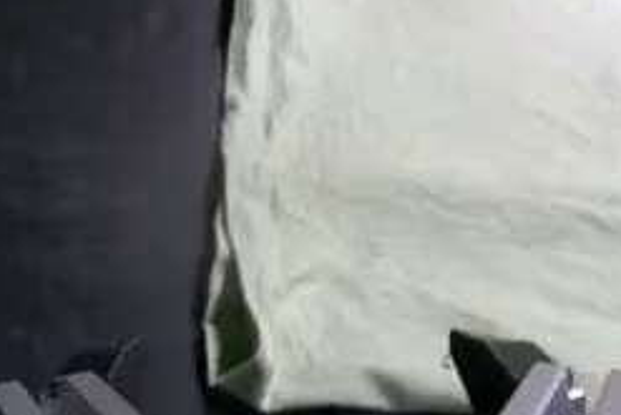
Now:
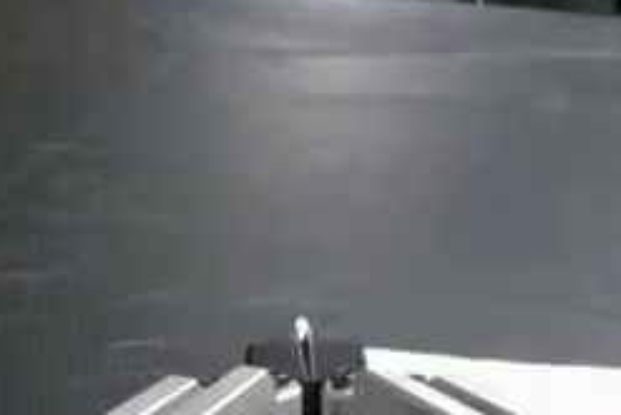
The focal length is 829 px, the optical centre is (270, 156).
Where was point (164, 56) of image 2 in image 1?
out of view
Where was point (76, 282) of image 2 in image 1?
out of view
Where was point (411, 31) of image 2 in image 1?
out of view
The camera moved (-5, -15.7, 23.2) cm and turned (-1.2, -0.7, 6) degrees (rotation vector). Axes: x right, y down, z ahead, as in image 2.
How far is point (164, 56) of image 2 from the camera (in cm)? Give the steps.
In image 1: out of view, so can't triangulate
Depth by eye: about 33.2 cm
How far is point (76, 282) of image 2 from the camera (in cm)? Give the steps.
In image 1: out of view, so can't triangulate
Depth by eye: about 23.3 cm
